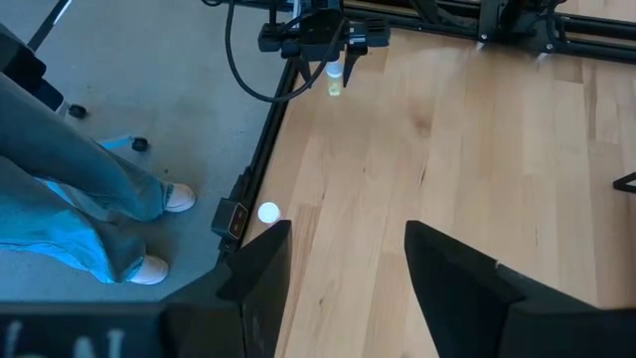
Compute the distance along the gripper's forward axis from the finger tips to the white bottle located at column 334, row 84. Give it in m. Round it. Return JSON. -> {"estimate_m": 0.44}
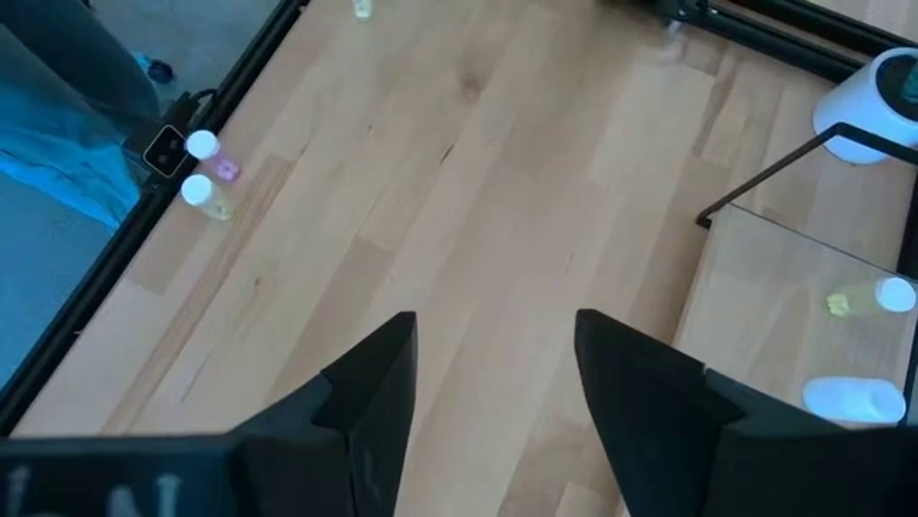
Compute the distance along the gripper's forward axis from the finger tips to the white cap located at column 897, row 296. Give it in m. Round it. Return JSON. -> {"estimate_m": 0.23}
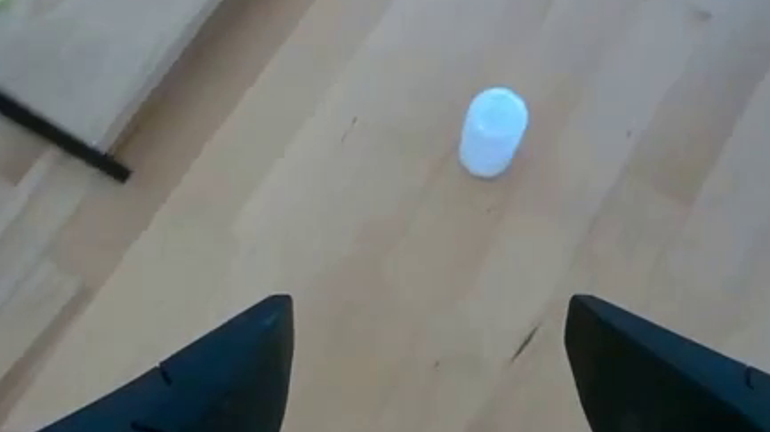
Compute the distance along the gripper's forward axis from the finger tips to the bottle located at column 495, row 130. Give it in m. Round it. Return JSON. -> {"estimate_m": 0.21}
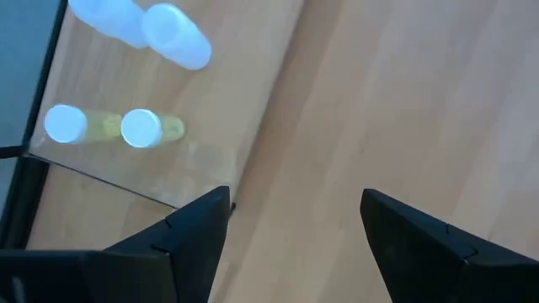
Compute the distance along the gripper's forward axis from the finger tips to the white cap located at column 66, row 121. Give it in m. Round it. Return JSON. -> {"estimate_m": 0.09}
